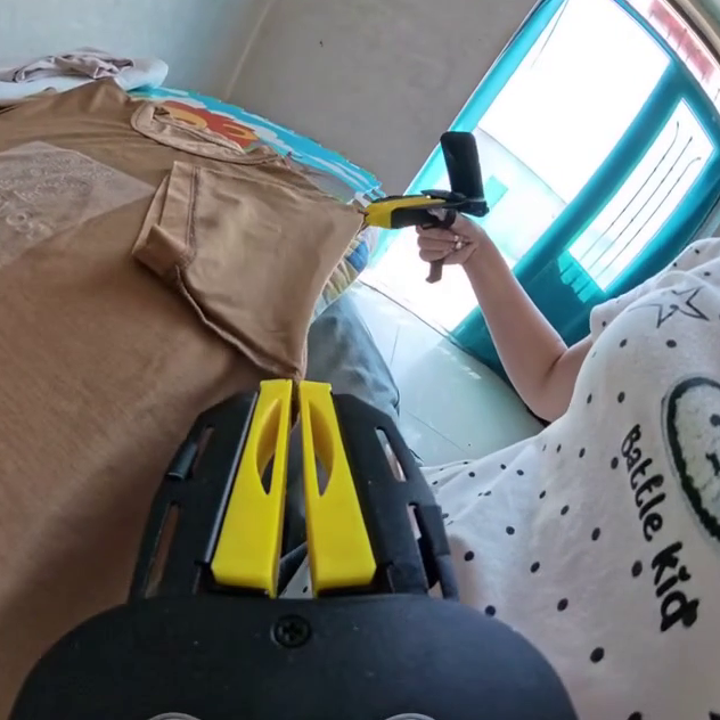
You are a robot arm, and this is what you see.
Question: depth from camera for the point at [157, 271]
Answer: 19.0 centimeters

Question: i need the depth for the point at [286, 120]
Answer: 142.0 centimeters

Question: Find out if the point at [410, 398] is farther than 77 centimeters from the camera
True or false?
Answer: true

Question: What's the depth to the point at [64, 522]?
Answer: 8.8 centimeters

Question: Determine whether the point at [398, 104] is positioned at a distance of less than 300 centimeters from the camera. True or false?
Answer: true

